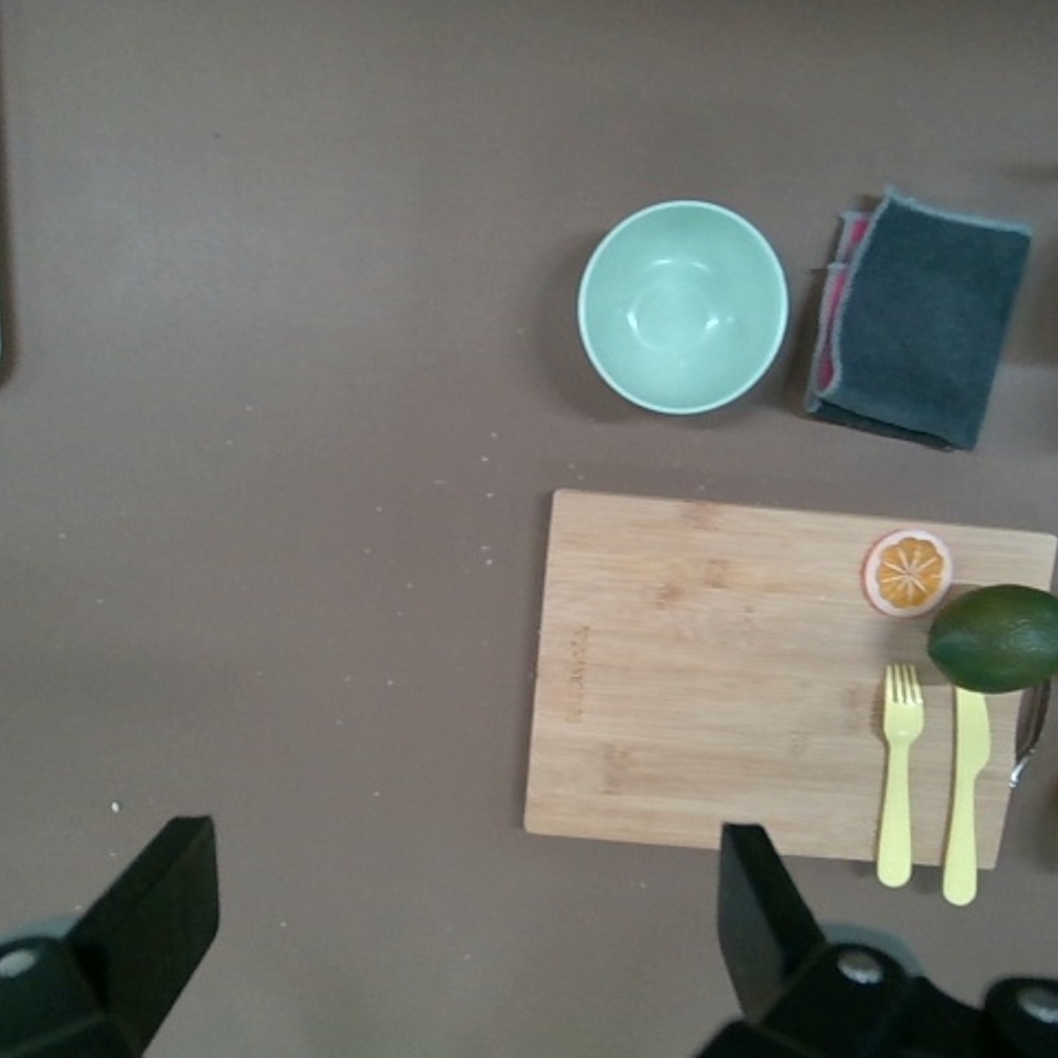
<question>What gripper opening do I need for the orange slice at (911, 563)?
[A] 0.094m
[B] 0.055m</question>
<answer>B</answer>
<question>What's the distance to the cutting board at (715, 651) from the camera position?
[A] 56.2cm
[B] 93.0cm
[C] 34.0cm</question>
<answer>A</answer>
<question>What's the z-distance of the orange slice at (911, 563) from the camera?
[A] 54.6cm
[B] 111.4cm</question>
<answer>A</answer>
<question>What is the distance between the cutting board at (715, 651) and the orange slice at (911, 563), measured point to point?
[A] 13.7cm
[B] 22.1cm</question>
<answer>A</answer>
